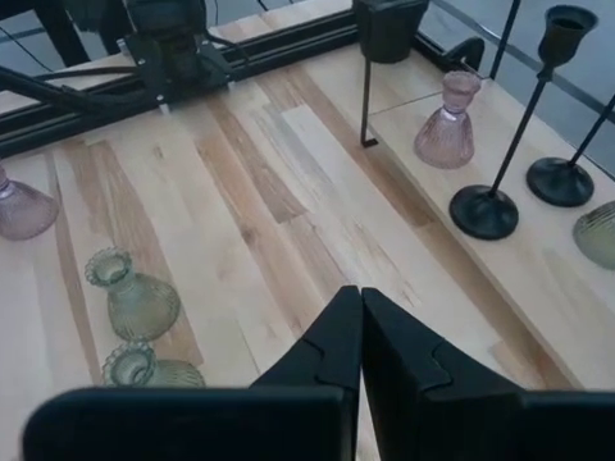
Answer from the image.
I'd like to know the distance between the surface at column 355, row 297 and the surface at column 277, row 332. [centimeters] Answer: It's about 33.4 centimeters.
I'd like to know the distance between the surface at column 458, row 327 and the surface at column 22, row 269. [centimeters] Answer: It's about 47.9 centimeters.
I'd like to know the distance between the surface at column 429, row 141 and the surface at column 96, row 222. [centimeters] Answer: It's about 40.9 centimeters.
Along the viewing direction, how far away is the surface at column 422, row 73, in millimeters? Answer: 662 millimeters, roughly.
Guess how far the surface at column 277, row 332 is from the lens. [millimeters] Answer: 415 millimeters.
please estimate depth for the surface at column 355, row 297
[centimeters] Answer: About 9.5 centimeters.
